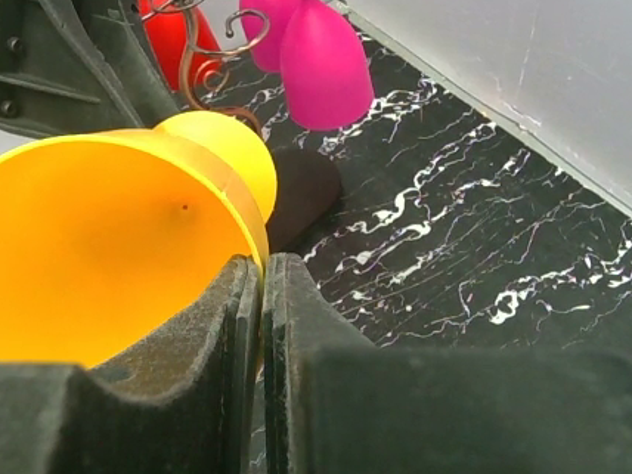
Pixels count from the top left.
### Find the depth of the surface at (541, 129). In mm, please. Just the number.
722

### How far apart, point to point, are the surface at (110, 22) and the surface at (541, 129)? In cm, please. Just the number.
58

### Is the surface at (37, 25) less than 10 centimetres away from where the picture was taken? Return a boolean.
False

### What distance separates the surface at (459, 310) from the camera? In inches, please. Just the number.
24

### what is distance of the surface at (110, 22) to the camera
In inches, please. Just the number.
11

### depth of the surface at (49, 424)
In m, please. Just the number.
0.03

